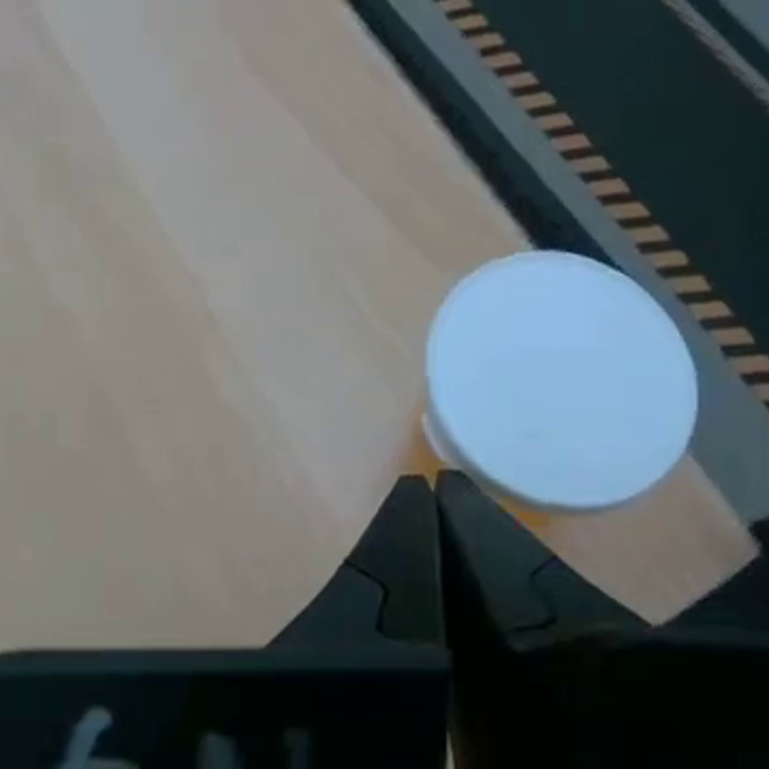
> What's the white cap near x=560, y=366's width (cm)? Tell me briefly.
For the white cap near x=560, y=366, the width is 4.5 cm.
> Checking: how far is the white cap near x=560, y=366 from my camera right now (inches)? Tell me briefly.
Relative to the camera, the white cap near x=560, y=366 sits at a depth of 4.6 in.
